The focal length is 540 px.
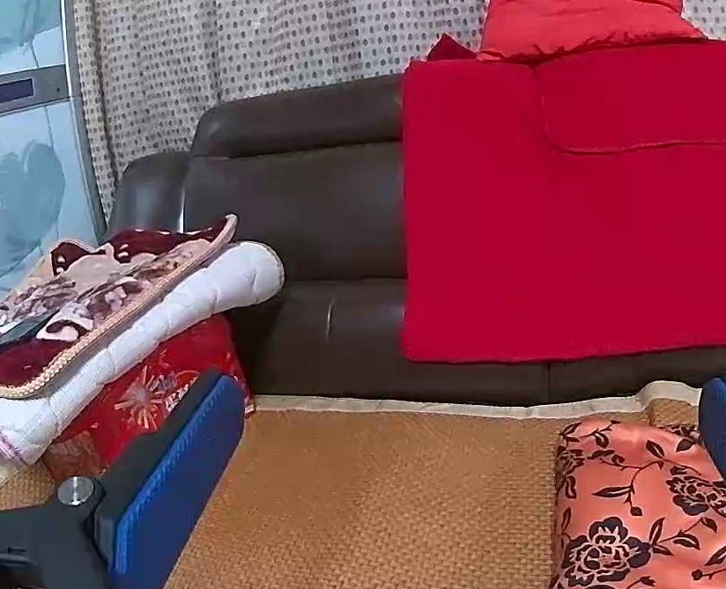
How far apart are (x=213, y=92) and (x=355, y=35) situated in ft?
1.216

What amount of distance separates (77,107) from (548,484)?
133.3cm

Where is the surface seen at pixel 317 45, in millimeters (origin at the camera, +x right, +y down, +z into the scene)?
(-112, -522, 1063)

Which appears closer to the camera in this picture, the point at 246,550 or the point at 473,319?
the point at 246,550

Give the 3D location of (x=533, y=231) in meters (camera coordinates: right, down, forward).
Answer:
(0.261, -0.096, 0.797)

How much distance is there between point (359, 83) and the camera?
975mm

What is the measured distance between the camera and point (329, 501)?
0.603m

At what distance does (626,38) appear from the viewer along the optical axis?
2.507 feet

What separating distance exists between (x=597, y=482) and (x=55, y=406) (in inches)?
21.08

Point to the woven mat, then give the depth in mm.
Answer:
(382, 565), 498 mm

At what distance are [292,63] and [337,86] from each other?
179mm

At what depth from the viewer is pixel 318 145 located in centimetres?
99.3

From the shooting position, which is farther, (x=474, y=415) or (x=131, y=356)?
(x=474, y=415)

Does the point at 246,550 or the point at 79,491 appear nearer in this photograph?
the point at 79,491

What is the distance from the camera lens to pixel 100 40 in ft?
3.880

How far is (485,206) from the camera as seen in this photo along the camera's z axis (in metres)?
0.826

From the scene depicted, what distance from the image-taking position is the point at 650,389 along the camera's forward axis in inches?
25.67

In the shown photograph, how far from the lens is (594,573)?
369 mm
